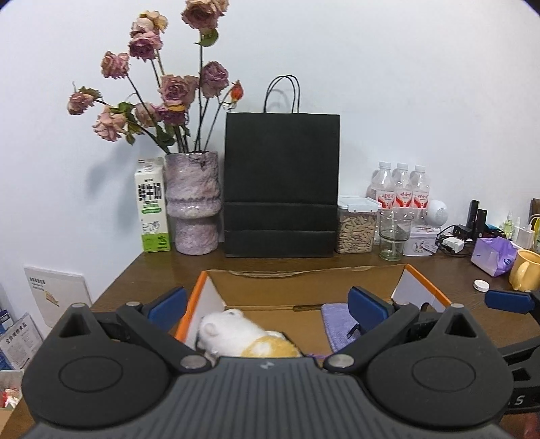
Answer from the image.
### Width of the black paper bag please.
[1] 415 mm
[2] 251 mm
[2] 251 mm

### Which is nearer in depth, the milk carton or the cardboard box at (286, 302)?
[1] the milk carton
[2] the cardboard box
[2] the cardboard box

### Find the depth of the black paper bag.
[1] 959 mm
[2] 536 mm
[2] 536 mm

